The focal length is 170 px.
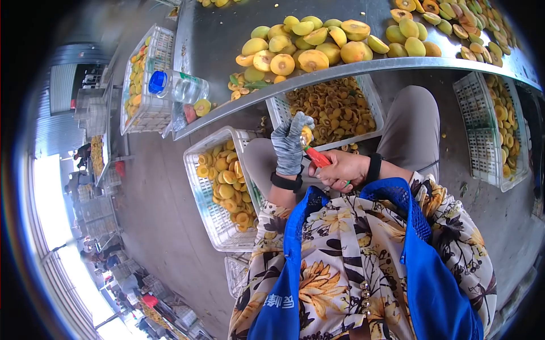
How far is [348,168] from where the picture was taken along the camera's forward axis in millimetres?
289

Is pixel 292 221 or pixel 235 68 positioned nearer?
pixel 292 221

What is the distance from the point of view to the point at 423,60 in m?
0.23

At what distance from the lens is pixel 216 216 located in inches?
32.69

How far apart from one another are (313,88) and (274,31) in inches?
14.66

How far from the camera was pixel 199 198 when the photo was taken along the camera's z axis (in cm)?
76.2

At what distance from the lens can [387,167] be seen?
279 mm

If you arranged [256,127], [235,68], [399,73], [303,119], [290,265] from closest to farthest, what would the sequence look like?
[290,265] → [303,119] → [235,68] → [399,73] → [256,127]

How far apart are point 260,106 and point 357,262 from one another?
0.81m

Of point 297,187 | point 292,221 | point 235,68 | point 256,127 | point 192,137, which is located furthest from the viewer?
point 192,137

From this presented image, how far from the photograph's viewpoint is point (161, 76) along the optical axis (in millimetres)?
304

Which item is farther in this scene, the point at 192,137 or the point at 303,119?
the point at 192,137

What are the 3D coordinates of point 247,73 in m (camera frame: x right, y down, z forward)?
(-0.113, -0.282, 0.412)

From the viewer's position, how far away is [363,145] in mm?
711

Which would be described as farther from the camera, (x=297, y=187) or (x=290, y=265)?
(x=297, y=187)

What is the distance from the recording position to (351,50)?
28.6 cm

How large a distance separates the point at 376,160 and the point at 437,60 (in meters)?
0.32

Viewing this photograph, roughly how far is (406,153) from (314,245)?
0.29 meters

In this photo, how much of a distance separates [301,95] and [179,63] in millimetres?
569

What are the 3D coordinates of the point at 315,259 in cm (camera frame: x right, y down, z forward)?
(3.6, 11.4, 21.7)

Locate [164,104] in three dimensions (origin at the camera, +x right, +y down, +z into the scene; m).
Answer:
(-0.523, -0.301, 0.550)

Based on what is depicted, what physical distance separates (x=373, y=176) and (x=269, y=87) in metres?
0.30

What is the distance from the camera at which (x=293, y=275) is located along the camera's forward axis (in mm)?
180
